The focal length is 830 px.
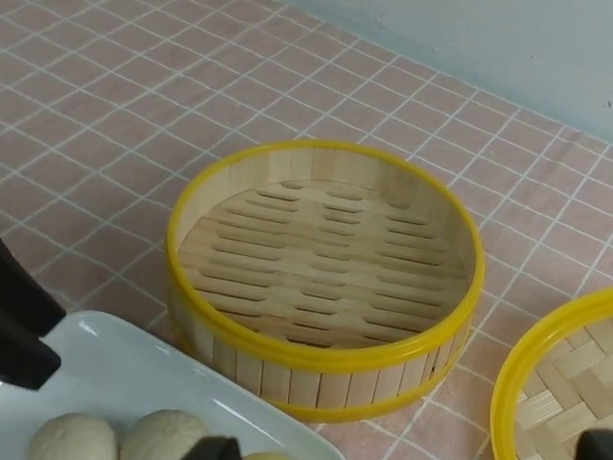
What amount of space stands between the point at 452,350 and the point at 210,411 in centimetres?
16.6

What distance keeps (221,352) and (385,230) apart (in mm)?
181

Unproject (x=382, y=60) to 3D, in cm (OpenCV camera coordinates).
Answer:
(8.2, -18.1, 89.7)

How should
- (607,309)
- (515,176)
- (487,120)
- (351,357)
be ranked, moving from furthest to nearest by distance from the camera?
(487,120) → (515,176) → (607,309) → (351,357)

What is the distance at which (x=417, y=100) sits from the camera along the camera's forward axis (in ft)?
2.764

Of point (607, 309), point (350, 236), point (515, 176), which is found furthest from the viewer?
point (515, 176)

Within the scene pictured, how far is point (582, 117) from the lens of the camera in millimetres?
826

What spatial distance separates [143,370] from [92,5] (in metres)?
0.520

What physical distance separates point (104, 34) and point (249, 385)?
0.495 m

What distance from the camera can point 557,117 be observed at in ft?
2.752

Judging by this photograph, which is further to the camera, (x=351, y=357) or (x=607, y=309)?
(x=607, y=309)

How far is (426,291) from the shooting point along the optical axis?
0.606m

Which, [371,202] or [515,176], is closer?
[371,202]

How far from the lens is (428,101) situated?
2.770 ft

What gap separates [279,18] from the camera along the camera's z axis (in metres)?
0.946

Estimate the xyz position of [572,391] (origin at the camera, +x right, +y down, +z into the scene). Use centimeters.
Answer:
(18.3, 11.1, 55.5)

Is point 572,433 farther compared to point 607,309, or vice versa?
point 607,309

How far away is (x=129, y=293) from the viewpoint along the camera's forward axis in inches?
24.35

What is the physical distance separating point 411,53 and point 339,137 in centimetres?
18.3

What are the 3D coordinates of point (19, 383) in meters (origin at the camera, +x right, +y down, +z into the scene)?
(-0.149, 0.080, 0.443)

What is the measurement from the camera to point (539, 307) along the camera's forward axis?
635 mm

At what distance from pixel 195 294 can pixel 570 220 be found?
356 millimetres

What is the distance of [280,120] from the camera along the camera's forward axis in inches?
31.47
